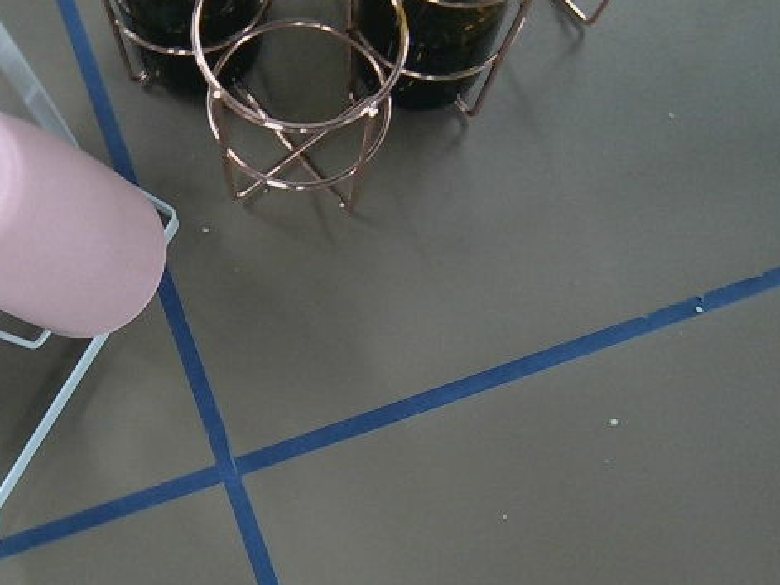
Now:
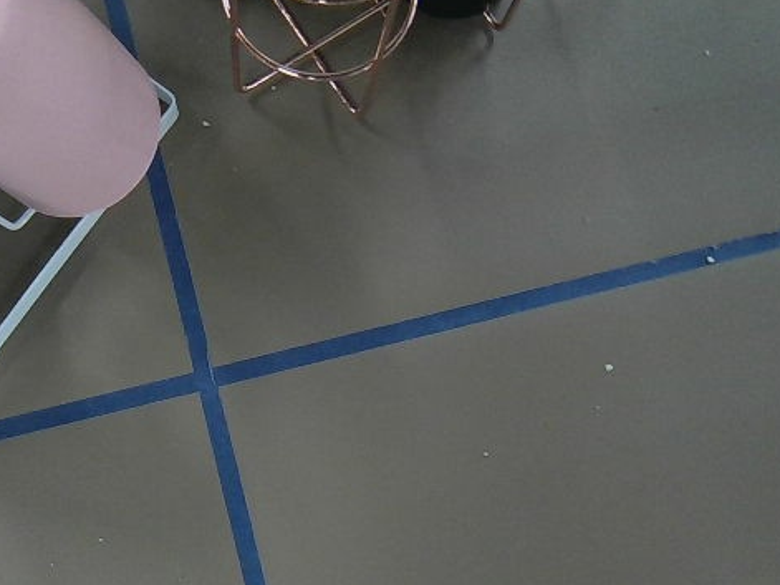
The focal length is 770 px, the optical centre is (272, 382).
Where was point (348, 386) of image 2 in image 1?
[364, 464]
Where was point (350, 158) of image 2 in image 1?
[344, 248]
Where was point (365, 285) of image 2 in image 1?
[370, 366]
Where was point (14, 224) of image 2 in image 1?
[33, 343]
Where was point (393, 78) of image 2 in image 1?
[377, 169]
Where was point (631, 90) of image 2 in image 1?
[603, 156]
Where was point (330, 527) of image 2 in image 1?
out of view
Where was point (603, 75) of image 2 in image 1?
[575, 145]
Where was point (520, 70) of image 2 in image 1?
[496, 149]
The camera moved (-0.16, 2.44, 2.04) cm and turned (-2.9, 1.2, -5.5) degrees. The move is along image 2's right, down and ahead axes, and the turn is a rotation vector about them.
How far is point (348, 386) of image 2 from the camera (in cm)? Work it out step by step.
In image 1: (364, 464)
Lens distortion: small
Without the rotation = (364, 464) rotated by (2.9, -1.2, 5.5) degrees = (341, 432)
Parallax in y = 432 - 386 = 46 px
Pixels from centre = 432 - 382 = 50 px
Depth = (focal length × move down - pixels from centre × move ahead) / parallax = (770 × 2.44 - 50 × 2.04) / 46 = (1878.8 - 102) / 46 = 1776.8 / 46 = 38.6 cm
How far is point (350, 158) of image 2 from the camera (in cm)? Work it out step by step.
In image 1: (344, 248)
Lens distortion: small
Without the rotation = (344, 248) rotated by (2.9, -1.2, 5.5) degrees = (343, 215)
Parallax in y = 215 - 158 = 57 px
Pixels from centre = 215 - 382 = -167 px
Depth = (focal length × move down - pixels from centre × move ahead) / parallax = (770 × 2.44 - (-167) × 2.04) / 57 = (1878.8 - (-340.68)) / 57 = 2219.48 / 57 = 38.9 cm
